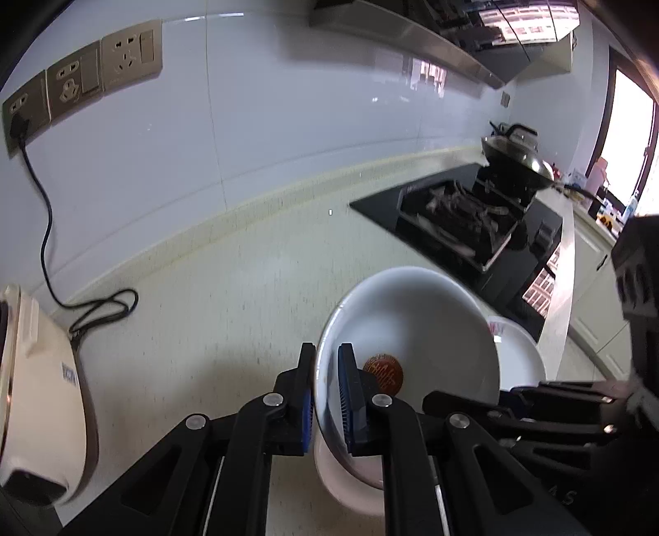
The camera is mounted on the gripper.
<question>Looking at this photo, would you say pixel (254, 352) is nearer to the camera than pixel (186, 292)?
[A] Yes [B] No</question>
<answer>[A] Yes</answer>
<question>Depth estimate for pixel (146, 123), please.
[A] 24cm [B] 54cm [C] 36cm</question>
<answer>[A] 24cm</answer>
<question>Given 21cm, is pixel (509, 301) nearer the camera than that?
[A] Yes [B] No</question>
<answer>[B] No</answer>
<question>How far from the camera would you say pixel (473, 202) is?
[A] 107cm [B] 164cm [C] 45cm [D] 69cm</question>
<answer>[C] 45cm</answer>
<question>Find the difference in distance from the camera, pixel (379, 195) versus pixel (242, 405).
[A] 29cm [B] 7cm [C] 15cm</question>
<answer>[A] 29cm</answer>
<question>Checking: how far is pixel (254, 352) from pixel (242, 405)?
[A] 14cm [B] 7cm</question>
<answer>[B] 7cm</answer>
